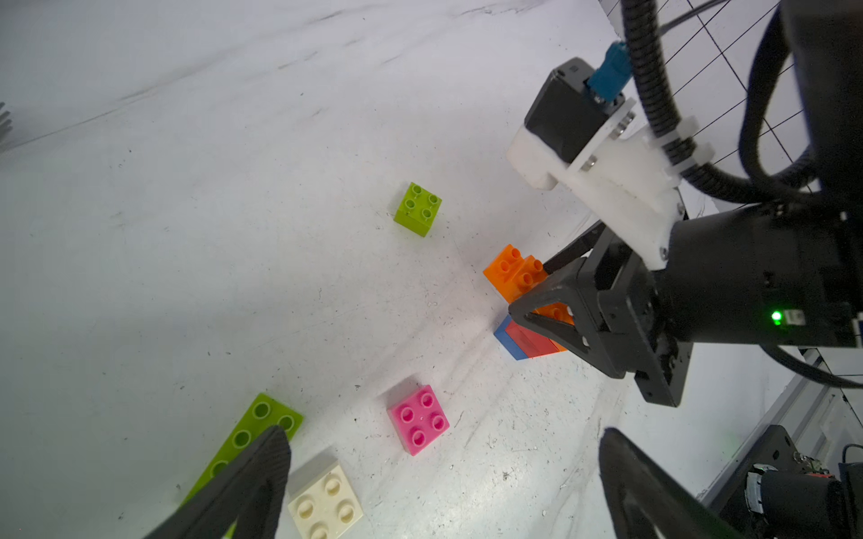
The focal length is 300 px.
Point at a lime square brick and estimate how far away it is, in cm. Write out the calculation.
Location: (416, 208)
Opposite edges: (408, 228), (428, 191)
Apparent span = √((428 - 408)² + (228 - 191)²) = 42 px
Actual span ≈ 3.5 cm
Distance from the camera = focal length · actual span / apparent span = 300 · 3.5 / 42 = 25.0 cm
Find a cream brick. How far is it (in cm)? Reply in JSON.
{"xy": [323, 502], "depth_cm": 17.2}
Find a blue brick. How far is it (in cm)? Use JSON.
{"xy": [504, 338], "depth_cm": 26.0}
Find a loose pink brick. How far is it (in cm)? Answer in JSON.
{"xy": [418, 419], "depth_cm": 20.5}
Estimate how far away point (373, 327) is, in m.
0.231
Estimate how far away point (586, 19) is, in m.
0.525
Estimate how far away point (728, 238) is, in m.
0.127
